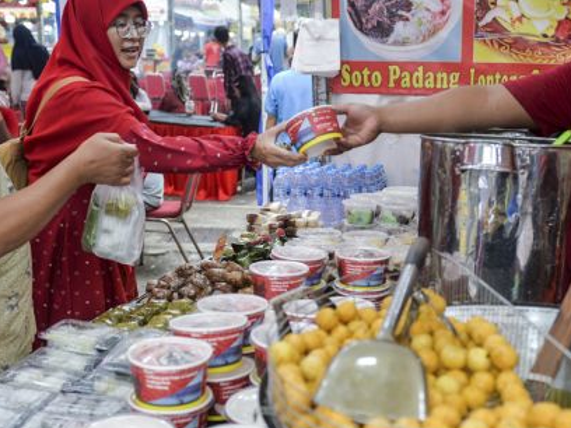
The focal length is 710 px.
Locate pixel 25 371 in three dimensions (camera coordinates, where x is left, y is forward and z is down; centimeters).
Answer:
(61, 172, 37)

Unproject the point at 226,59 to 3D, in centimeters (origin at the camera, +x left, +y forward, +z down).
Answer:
(82, 1014, -217)

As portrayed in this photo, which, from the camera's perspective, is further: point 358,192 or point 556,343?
point 358,192

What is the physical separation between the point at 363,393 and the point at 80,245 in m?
2.02

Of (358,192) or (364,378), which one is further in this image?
(358,192)

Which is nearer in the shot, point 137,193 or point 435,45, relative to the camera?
point 137,193

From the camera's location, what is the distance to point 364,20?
3.44 metres

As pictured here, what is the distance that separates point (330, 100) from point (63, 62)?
4.38ft

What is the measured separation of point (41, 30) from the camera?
1394 centimetres

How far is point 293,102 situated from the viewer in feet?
20.8

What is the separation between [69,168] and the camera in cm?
182

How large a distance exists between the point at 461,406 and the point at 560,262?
84 centimetres

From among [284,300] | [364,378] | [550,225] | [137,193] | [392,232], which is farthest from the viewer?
[392,232]

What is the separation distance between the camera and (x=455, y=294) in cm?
147

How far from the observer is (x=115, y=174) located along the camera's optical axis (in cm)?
194

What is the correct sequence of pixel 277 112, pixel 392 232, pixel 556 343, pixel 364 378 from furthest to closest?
pixel 277 112 → pixel 392 232 → pixel 556 343 → pixel 364 378

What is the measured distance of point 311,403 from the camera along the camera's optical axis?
36.7 inches

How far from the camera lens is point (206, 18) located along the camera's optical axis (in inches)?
899

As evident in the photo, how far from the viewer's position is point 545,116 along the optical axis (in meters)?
2.16

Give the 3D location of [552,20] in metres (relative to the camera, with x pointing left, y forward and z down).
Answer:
(-1.23, 3.19, -0.89)

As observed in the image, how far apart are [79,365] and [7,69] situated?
18.1 ft

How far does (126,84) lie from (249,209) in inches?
232

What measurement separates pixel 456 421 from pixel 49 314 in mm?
2149
